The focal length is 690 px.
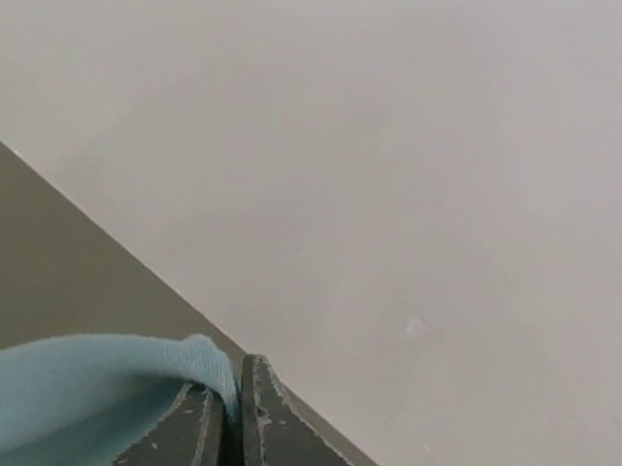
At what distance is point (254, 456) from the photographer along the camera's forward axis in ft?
0.291

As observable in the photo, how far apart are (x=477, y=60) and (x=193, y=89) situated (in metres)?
0.194

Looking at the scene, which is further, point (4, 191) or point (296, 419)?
point (4, 191)

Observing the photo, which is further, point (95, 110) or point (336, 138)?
point (95, 110)

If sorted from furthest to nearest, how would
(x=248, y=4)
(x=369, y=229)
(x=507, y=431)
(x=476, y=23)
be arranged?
(x=507, y=431) → (x=369, y=229) → (x=248, y=4) → (x=476, y=23)

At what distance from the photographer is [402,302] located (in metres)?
0.507

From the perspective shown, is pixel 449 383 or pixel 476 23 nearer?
pixel 476 23

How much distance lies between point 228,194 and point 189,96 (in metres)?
0.080

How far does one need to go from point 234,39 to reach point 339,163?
10.3 cm

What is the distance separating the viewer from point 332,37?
40.6 centimetres

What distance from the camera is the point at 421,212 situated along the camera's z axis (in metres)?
0.452

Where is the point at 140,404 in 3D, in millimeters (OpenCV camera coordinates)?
(-38, 38, 147)

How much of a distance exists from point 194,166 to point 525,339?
0.267 metres

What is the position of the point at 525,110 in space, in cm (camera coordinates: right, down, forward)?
(11.5, -6.6, 38.4)

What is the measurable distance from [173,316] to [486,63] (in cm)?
35.3

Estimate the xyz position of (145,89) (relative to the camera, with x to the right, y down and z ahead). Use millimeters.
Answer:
(-119, -103, 491)

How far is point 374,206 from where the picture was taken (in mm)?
465

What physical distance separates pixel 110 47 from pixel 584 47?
1.006ft

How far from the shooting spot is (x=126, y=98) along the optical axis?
503mm

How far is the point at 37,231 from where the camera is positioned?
1.879 feet

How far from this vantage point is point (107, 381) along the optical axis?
0.148 metres

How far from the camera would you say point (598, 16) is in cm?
34.2

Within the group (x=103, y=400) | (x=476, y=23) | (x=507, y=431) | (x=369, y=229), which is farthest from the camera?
(x=507, y=431)
